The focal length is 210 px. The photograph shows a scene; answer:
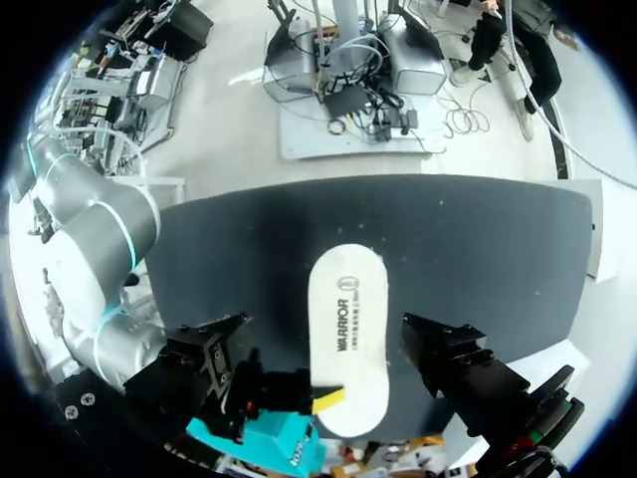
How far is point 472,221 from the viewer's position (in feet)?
0.865

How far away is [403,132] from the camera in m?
0.786

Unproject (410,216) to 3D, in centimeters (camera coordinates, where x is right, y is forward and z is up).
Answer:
(12.2, 28.2, 4.1)

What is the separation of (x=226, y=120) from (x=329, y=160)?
2.401 feet

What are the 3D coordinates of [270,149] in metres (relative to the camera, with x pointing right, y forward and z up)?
(-0.294, 1.025, 0.512)

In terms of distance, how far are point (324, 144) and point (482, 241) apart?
819 millimetres

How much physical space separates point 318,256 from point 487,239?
27.4 cm

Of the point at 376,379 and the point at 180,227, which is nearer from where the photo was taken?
the point at 376,379

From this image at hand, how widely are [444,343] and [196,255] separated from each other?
0.431 m

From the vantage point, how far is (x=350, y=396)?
17.7 centimetres

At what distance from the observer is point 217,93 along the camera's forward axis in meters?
1.012

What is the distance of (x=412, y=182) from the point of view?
273 millimetres

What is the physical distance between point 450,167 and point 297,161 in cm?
78.6

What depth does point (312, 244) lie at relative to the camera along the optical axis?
31.7 cm

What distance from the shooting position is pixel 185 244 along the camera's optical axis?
0.372 metres

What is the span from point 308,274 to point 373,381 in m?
0.192

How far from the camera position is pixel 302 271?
0.328 m

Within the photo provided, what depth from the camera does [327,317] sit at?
0.550ft

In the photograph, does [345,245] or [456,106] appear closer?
[345,245]

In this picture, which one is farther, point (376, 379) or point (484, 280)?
point (484, 280)

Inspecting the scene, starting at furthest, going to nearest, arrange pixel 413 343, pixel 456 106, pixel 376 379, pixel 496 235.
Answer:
1. pixel 456 106
2. pixel 496 235
3. pixel 376 379
4. pixel 413 343

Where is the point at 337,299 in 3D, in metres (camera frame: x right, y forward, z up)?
(0.011, 0.167, -0.044)

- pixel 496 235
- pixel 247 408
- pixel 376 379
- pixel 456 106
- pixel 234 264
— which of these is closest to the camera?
pixel 247 408
